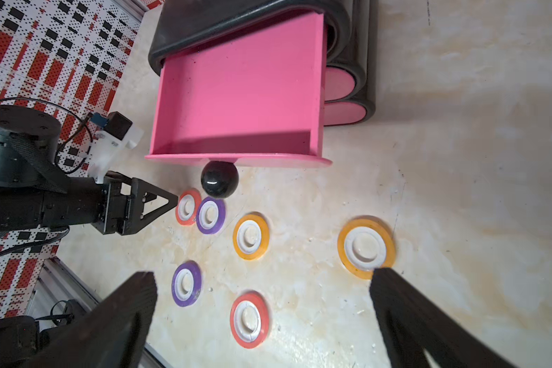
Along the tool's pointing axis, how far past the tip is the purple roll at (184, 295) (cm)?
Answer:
Approximately 16.4 cm
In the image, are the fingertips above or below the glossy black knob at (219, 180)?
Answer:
Below
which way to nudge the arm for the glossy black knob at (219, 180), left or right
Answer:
Left
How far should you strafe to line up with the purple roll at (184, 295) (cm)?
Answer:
11.5 cm left
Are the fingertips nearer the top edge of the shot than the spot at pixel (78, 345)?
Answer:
Yes
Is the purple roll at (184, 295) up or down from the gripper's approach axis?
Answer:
Down
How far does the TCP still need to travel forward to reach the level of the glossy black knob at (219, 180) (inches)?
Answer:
Approximately 3.8 in
